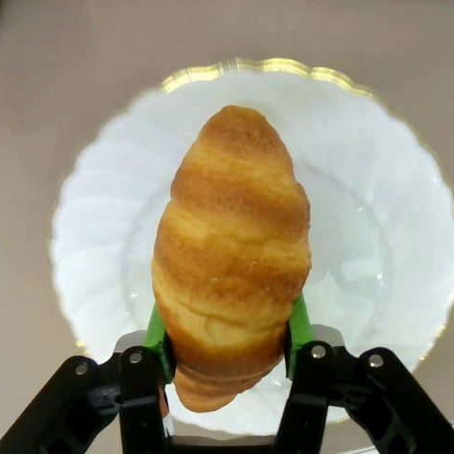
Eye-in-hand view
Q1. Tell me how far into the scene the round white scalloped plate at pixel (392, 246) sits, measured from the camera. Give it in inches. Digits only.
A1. 5.3

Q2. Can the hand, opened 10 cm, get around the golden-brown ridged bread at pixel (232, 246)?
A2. Yes

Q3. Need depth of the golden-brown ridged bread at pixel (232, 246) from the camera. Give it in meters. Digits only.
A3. 0.104

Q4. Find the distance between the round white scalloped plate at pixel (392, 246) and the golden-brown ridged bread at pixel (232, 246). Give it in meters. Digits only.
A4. 0.077

